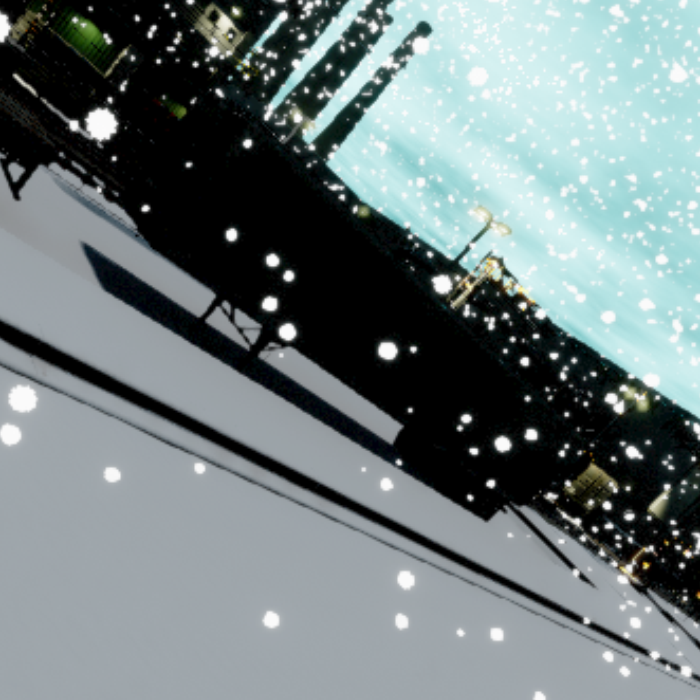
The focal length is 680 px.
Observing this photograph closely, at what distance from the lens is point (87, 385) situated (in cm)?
696

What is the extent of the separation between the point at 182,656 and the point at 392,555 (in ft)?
21.6

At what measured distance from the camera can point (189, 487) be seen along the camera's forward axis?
7.14 meters

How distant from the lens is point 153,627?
4.77 meters

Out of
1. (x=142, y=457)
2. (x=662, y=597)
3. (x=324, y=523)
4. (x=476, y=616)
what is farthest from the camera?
(x=662, y=597)

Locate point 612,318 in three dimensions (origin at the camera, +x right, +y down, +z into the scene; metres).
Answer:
(2.67, -0.37, 7.84)

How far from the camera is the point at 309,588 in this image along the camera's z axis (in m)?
7.50

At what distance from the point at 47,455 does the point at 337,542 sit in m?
5.00

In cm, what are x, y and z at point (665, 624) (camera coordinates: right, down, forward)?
(1547, 1390, 3955)

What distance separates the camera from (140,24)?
123 ft

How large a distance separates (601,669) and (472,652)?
25.0ft

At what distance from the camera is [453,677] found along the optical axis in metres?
8.74

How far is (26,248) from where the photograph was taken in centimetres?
846

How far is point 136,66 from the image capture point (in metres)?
30.9

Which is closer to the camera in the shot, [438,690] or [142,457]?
[142,457]

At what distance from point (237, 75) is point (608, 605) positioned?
3225cm

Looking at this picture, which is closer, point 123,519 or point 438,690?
point 123,519

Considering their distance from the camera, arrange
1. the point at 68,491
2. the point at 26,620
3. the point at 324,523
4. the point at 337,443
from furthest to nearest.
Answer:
1. the point at 337,443
2. the point at 324,523
3. the point at 68,491
4. the point at 26,620

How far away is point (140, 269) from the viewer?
15.3m

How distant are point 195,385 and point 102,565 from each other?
15.2ft

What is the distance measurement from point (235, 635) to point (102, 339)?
13.0 ft

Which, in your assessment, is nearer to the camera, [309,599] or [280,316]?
[309,599]

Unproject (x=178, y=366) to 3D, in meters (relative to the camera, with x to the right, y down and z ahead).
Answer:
(-2.49, 0.24, 9.43)
